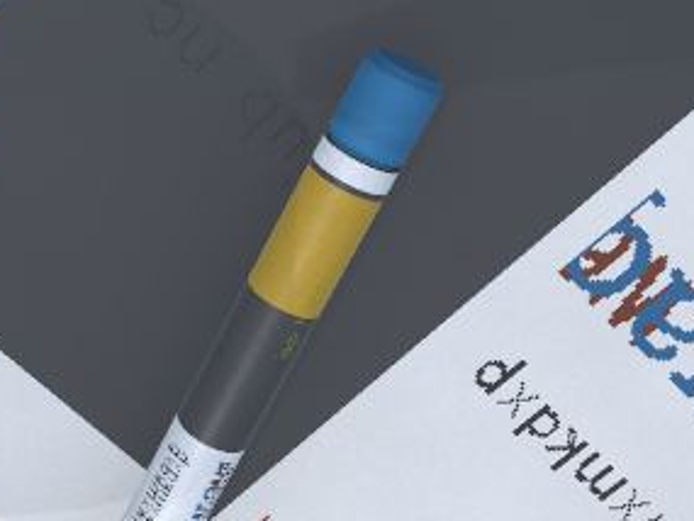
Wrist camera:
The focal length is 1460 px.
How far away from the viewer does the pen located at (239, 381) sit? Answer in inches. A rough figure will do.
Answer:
7 in
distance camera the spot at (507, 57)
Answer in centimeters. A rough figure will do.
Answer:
17 cm
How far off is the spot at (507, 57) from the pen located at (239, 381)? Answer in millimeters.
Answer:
47 mm
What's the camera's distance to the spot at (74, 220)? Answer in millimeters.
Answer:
169 mm
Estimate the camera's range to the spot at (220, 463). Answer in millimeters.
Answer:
174 mm
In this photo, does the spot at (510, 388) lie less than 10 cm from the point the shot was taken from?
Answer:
no
